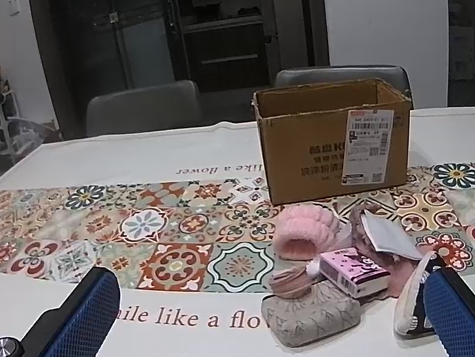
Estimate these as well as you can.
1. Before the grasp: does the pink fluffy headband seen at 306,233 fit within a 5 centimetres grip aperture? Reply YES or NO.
NO
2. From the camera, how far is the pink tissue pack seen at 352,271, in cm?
38.6 centimetres
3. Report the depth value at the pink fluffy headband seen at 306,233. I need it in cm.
43.9 centimetres
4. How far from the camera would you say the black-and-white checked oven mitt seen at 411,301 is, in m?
0.329 metres
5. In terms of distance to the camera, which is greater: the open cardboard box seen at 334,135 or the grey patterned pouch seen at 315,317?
the open cardboard box
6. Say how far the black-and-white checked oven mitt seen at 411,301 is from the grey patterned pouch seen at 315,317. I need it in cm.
9.7 centimetres
